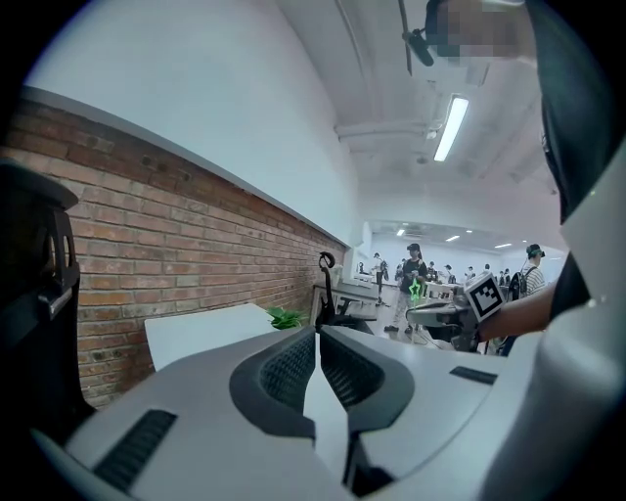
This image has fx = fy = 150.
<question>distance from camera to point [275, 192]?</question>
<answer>0.878 m from the camera.</answer>
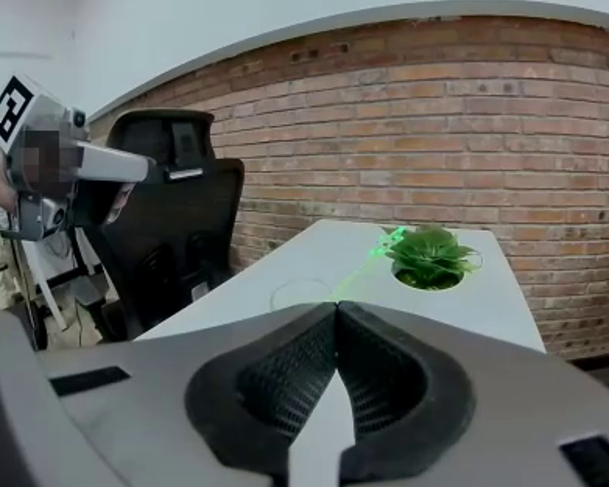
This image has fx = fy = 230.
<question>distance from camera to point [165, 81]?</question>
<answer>0.974 m from the camera.</answer>
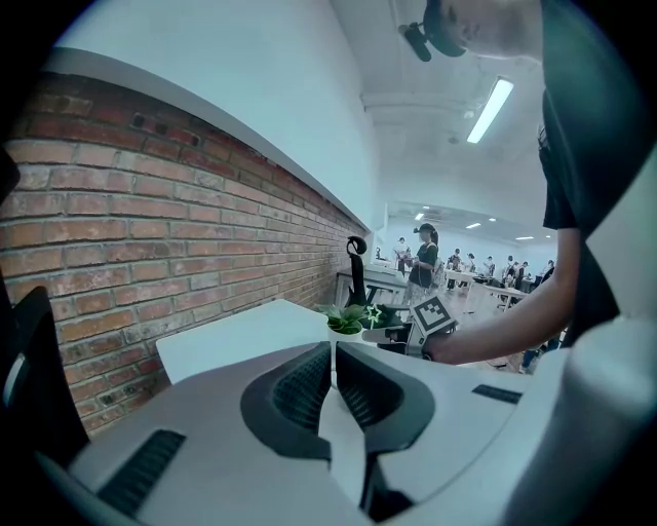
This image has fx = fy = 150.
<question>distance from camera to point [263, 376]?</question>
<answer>0.062 m from the camera.</answer>
